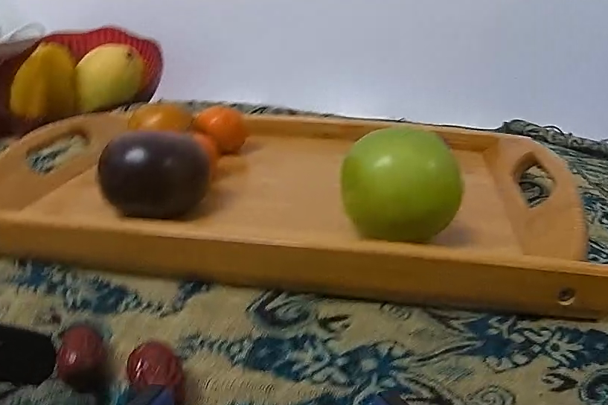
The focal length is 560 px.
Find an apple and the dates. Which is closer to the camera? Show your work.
Apple: pixel (400, 196), depth ≈ 24.6 cm
Dates: pixel (155, 367), depth ≈ 18.9 cm
Depths: 18.9 < 24.6
Closer to the camera: dates
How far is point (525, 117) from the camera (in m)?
0.704
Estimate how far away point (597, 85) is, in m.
0.656
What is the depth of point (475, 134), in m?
0.435
